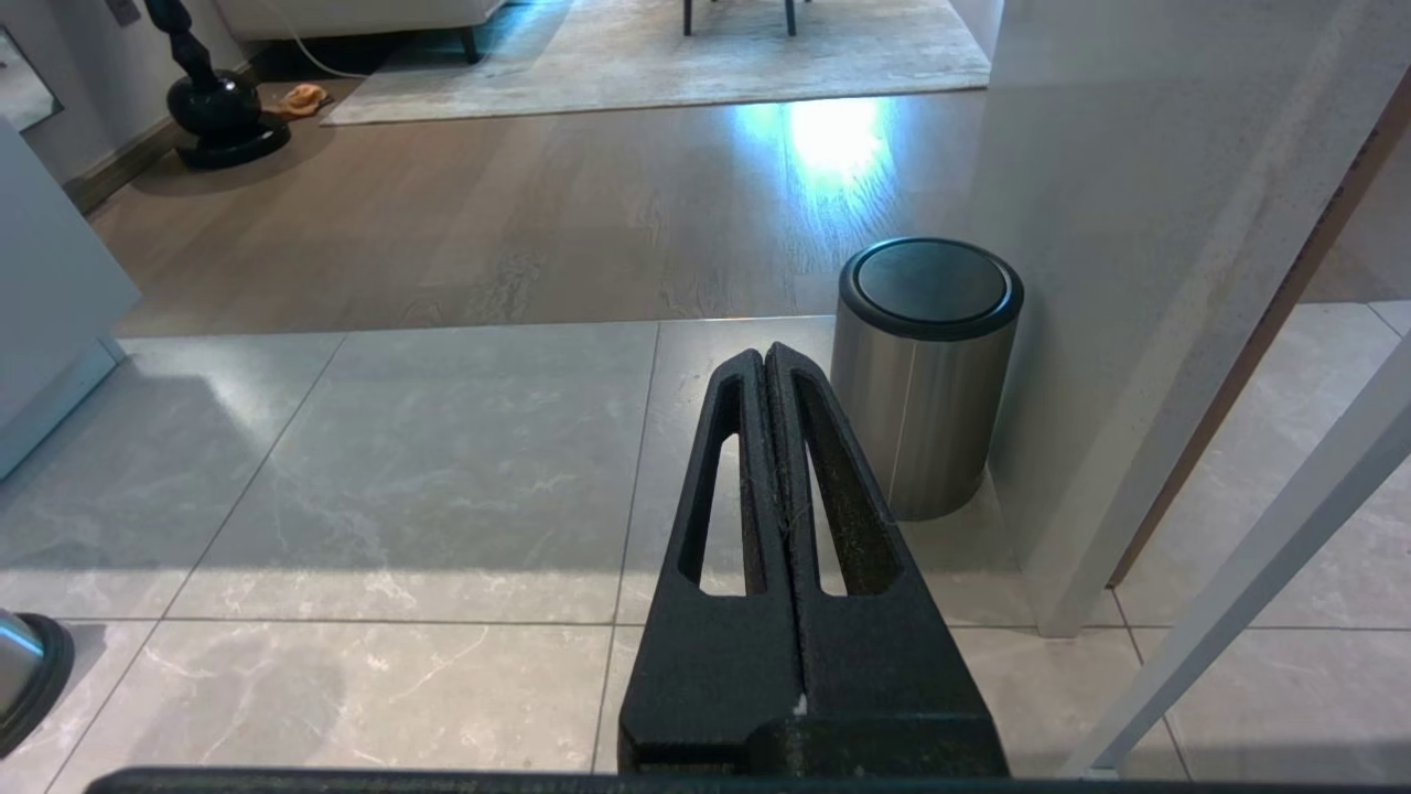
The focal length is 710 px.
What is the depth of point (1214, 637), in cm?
41.9
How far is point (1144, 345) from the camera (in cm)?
56.8
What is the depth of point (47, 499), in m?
1.07
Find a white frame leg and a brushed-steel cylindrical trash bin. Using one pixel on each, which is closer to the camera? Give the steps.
White frame leg: pixel (1359, 453), depth ≈ 31.4 cm
Brushed-steel cylindrical trash bin: pixel (928, 290), depth ≈ 78.7 cm
Depths: 31.4 < 78.7
Answer: white frame leg
